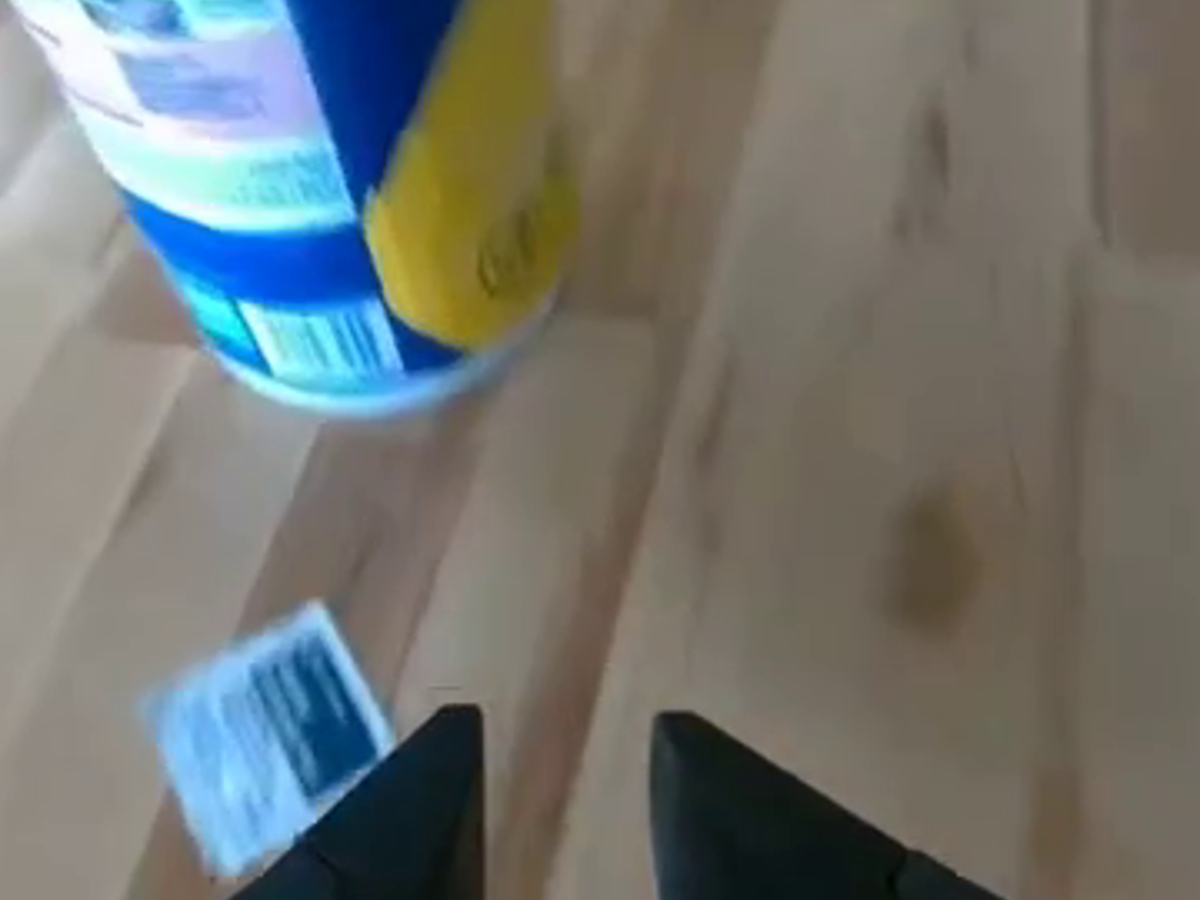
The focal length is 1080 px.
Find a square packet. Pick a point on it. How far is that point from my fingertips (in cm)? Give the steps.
Where the fingertips would meet: at (585, 769), depth ≈ 11.0 cm
Square packet: at (271, 735), depth ≈ 25.5 cm
Forward = object depth - fingertip depth = 25.5 - 11.0 = 14.5 cm
Right of the fingertips ≈ -6.0 cm
Down from the fingertips ≈ 1.7 cm
Straight-line distance = √(forward² + right² + down²) = √(14.5² + (-6.0)² + 1.7²) = 15.8 cm
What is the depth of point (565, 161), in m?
0.268
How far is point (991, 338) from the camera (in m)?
0.280
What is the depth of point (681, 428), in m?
0.279
